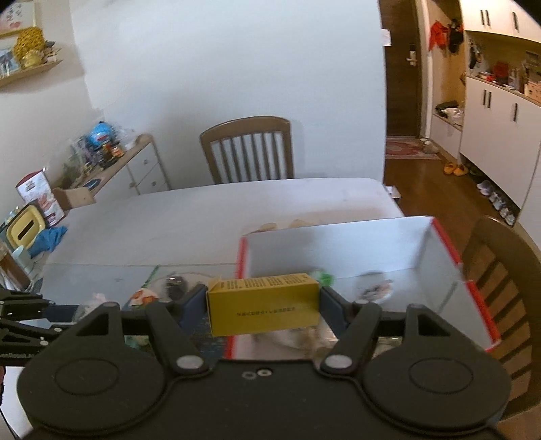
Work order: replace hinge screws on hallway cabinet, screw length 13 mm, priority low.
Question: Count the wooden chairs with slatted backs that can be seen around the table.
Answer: There are two slatted wooden chairs.

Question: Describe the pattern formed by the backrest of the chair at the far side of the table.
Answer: Vertical wooden slats

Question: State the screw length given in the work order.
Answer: The screw length is 13 mm.

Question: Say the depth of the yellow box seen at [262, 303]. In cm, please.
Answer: 13 cm.

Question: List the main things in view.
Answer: There is a white table, wooden chairs, an open box with items inside, a yellow object by the black gripper, cabinets, shoes and a door.

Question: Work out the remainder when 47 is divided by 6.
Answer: The remainder is 5.

